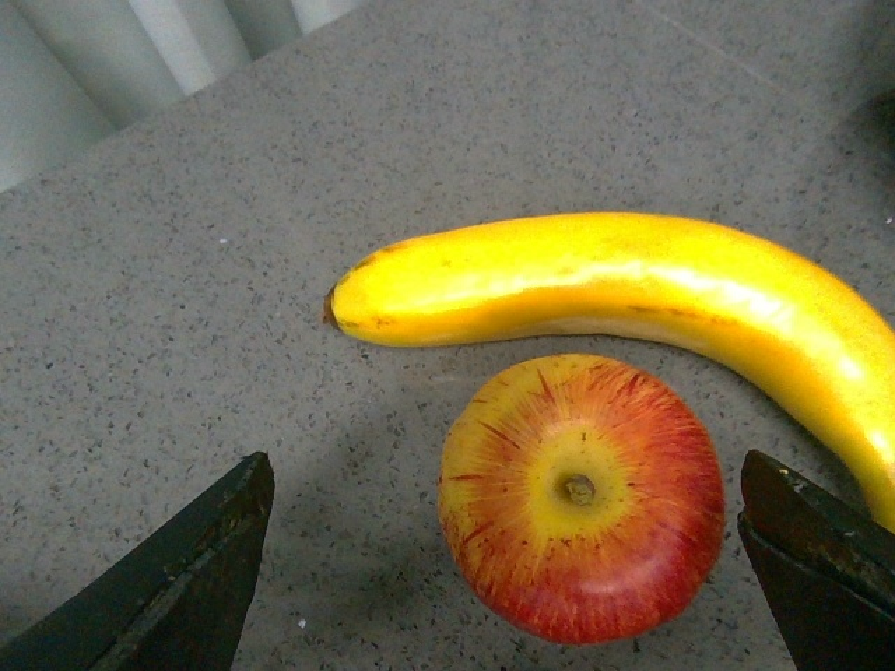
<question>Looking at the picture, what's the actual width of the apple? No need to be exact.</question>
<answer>About 0.06 m</answer>
